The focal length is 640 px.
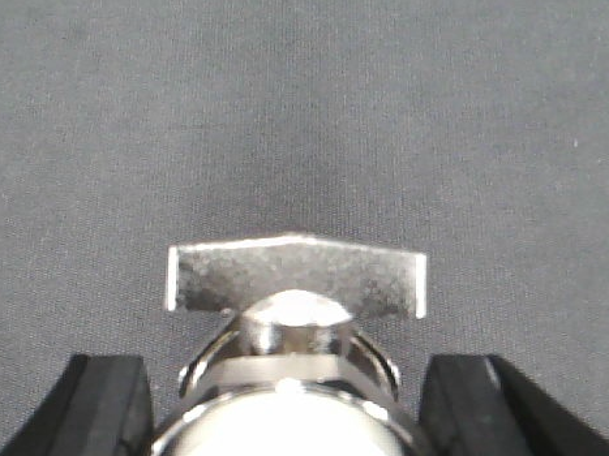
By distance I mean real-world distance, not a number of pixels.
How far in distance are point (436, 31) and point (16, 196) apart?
282 millimetres

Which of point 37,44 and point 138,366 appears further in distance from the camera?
point 37,44

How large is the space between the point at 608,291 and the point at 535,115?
115mm

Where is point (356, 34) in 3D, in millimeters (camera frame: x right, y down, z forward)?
(34, -127, 426)

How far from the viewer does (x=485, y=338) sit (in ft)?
1.159

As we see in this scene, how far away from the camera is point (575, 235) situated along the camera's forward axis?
0.377m

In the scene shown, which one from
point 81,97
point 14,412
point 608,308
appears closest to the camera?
point 14,412

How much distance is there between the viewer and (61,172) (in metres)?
0.381

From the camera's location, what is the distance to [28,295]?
0.352m

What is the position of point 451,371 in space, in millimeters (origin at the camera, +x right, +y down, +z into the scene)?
(24, 23, 105)

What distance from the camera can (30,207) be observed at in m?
0.370

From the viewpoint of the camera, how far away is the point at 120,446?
86 millimetres

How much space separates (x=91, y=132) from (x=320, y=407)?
1.112ft

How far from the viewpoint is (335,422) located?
8.9 cm

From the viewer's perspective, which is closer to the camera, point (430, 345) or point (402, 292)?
point (402, 292)

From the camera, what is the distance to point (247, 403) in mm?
93

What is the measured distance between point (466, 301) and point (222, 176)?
15.9 cm
